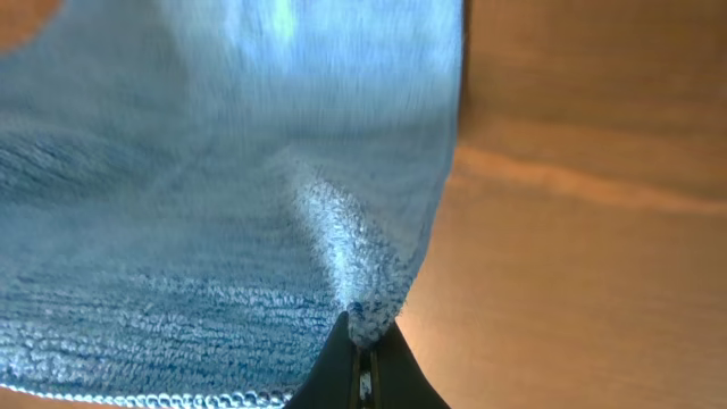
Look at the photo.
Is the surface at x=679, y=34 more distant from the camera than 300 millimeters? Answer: no
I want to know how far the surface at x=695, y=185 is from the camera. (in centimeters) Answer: 20.2
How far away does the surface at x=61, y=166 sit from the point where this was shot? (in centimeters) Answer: 24.6
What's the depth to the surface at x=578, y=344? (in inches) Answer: 8.8
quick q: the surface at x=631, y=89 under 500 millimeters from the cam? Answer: yes
